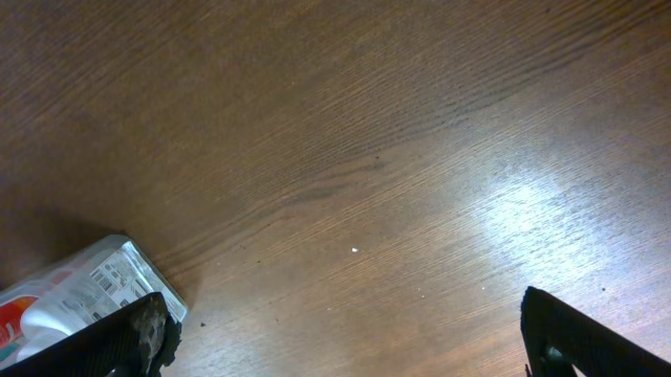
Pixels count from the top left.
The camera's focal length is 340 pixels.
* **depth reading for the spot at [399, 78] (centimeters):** 26
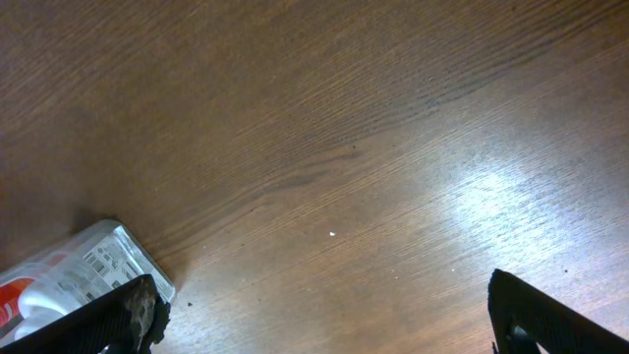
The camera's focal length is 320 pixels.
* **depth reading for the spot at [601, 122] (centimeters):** 27
